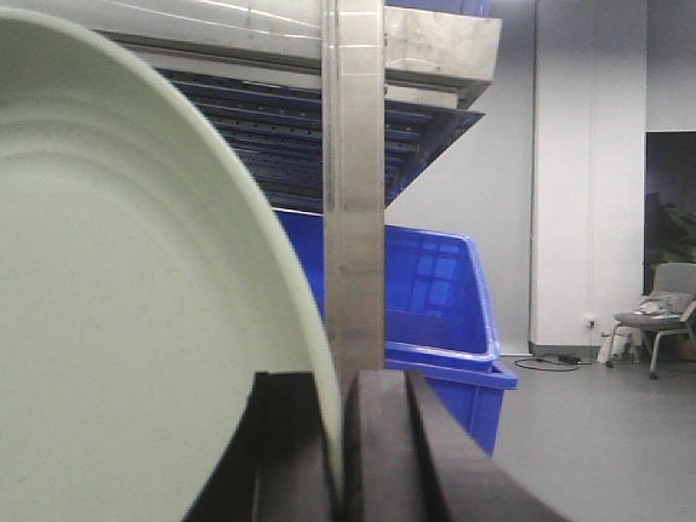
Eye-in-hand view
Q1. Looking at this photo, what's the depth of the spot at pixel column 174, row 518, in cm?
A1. 14.5 centimeters

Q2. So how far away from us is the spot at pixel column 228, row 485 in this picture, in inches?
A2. 3.2 inches

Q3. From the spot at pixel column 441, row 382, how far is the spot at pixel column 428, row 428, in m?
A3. 0.603 meters

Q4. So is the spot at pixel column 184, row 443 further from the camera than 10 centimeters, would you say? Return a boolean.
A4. true

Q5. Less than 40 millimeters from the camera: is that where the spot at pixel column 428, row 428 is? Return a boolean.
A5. false

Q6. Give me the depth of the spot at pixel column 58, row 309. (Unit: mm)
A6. 160 millimeters

